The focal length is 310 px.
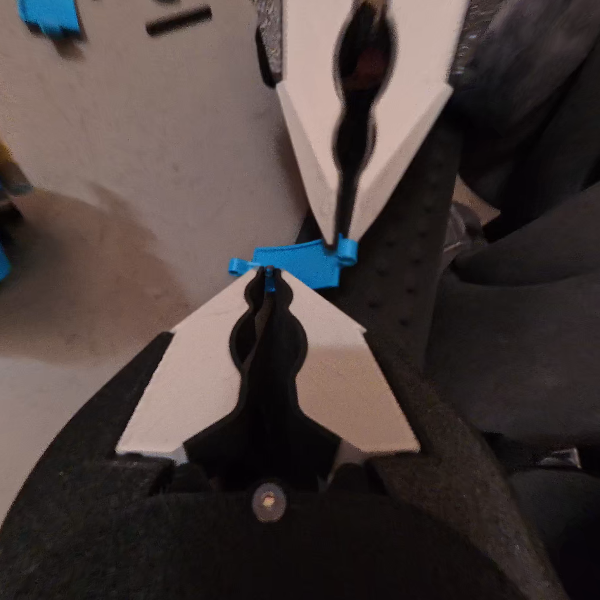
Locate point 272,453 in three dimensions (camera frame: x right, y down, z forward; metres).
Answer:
(-0.013, 0.068, 0.137)

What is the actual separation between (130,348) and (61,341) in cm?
2.7

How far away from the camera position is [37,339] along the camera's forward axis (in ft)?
0.391

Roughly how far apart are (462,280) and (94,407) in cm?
24.1

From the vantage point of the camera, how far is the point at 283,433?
0.464 ft

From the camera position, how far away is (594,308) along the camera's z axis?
0.146 m

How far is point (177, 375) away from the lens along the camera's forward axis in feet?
0.254

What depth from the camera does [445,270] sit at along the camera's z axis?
26.4cm

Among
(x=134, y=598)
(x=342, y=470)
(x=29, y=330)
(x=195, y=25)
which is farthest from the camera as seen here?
(x=195, y=25)

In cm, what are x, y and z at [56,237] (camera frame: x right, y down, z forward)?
(-10.8, -2.8, 12.9)

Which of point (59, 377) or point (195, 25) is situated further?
point (195, 25)

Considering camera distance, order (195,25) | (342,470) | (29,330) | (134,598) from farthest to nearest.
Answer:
(195,25)
(29,330)
(342,470)
(134,598)

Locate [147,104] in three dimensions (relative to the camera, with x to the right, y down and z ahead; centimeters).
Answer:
(-8.3, -10.5, 16.1)

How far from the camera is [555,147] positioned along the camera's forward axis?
0.856ft

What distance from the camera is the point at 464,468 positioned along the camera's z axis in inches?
2.50

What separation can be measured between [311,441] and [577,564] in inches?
5.46

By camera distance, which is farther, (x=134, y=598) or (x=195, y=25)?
(x=195, y=25)

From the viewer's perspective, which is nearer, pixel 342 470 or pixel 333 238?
pixel 342 470

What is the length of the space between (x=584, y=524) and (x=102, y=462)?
0.582 feet

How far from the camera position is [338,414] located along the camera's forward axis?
0.071 metres

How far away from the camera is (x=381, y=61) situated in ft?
0.518

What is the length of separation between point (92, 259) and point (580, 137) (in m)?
0.332

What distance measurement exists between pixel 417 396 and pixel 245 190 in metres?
0.146
